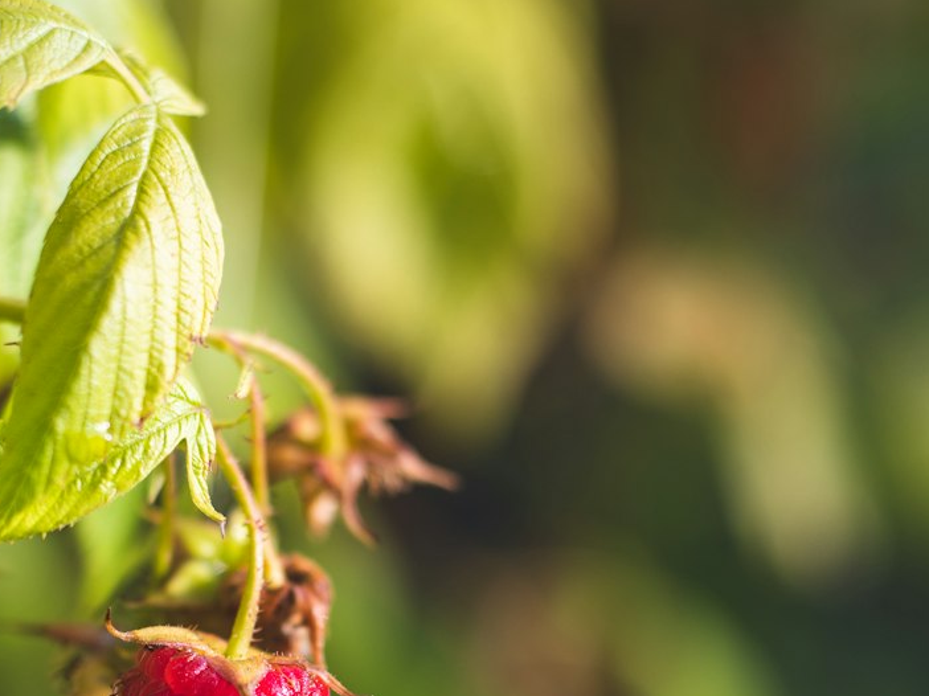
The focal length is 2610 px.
Prompt: How far off is the dried sepal at (347,461) from whoever took this picture? In centimeters, please.
Response: 25.5 centimeters

Prompt: The raspberry stem at (256,557) is how far from the camera? In centimeters, please.
Response: 22.6 centimeters

Prompt: camera to the point at (179,658) distance pls
In centimeters, please.
Response: 23.6 centimeters

